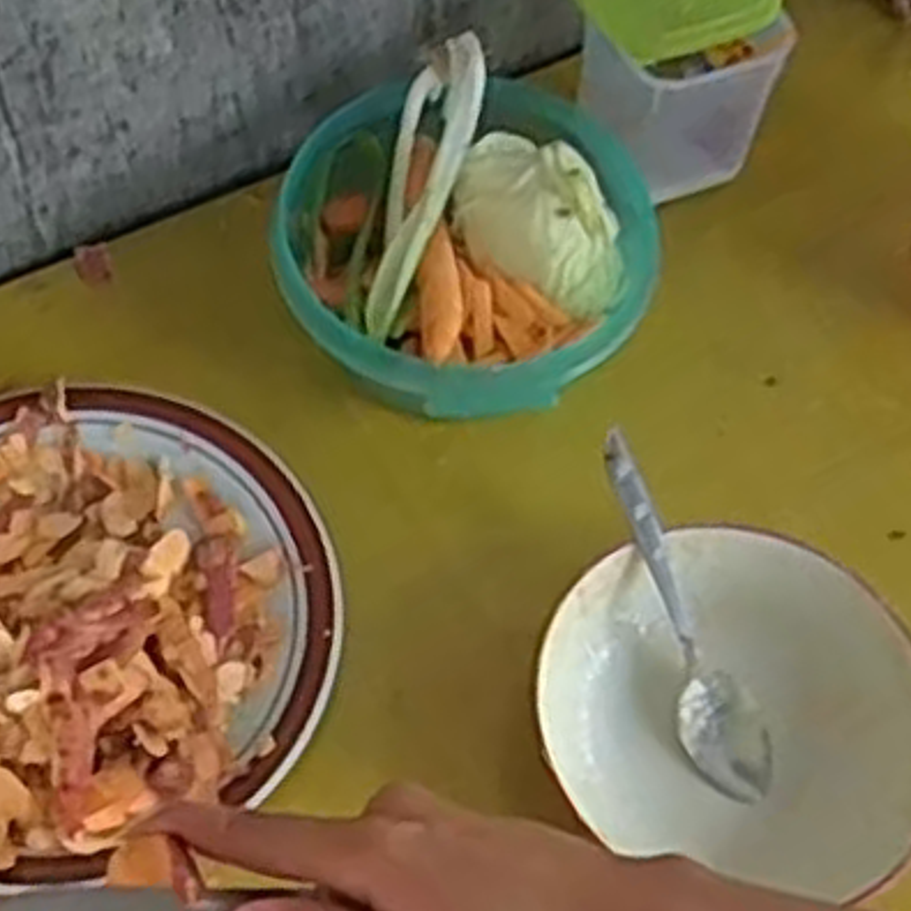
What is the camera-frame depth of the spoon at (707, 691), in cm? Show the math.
Opposite edges: (603, 448), (767, 791)
Real size across the view ≈ 17.5 cm
Apparent size = √((767 − 603)² + (791 − 448)²) = 380 px
Focal length ≈ 1390 px
Distance = focal length × real size / apparent size = 1390 × 17.5 / 380 = 64.0 cm
